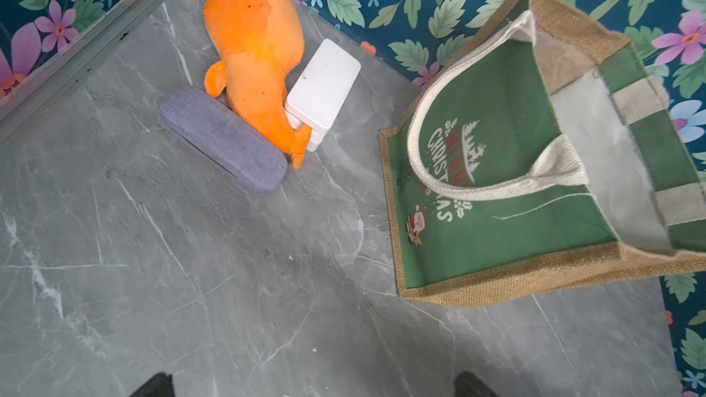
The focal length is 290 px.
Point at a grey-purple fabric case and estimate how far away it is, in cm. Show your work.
Pixel: (222, 139)
Opposite edges: (209, 157), (240, 117)
Size in the image = sqrt((240 - 209)^2 + (157 - 117)^2) = 51 px
Real size: about 5.9 cm
Distance from the camera = focal length * real size / size in the image = 290 * 5.9 / 51 = 33.5 cm
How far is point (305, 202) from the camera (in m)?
0.387
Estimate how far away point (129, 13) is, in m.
0.386
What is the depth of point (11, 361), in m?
0.240
